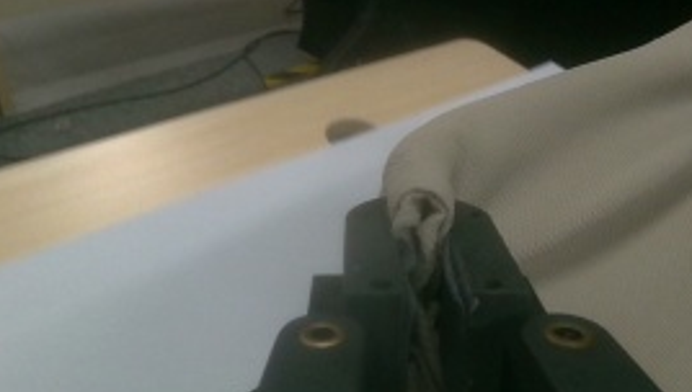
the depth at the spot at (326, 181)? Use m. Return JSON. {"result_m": 0.387}
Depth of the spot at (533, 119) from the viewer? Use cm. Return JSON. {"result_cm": 14.6}
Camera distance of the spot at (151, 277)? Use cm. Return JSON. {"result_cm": 30.5}
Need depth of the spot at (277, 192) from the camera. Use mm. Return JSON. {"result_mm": 372}
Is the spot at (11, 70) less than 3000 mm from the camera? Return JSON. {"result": true}
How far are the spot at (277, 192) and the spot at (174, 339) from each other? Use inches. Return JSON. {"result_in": 4.9}
